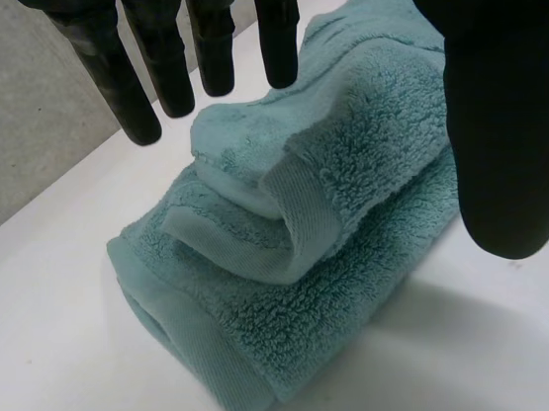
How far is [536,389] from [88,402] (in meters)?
0.203

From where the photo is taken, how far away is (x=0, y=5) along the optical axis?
50.9 centimetres

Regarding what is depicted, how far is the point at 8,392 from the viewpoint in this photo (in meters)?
0.231

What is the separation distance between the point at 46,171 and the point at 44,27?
19.8cm

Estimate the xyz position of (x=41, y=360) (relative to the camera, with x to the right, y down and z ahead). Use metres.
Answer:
(-0.144, 0.095, 0.240)

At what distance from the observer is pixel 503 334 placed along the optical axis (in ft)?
0.526

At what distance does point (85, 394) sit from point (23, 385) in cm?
5.8

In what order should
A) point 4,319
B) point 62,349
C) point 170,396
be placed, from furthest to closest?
point 4,319 → point 62,349 → point 170,396

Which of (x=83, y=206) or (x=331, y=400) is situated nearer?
(x=331, y=400)

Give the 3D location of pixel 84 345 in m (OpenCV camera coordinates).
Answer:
(-0.112, 0.083, 0.230)

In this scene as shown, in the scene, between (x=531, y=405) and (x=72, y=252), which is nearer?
(x=531, y=405)

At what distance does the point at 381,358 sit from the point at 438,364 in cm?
2.4

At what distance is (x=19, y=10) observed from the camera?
52.1cm

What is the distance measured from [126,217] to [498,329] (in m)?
0.290

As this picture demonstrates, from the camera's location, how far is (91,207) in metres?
0.403

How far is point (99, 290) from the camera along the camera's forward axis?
0.268 metres

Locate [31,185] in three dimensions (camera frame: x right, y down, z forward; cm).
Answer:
(-34.8, -2.9, 56.2)

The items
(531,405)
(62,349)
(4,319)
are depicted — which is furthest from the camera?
(4,319)

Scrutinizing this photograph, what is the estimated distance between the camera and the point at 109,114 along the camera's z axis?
611 millimetres

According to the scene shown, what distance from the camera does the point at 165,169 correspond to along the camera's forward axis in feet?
1.279

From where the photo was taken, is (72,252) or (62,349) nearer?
(62,349)

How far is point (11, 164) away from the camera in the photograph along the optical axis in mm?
544

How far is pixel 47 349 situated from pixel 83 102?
0.443 meters
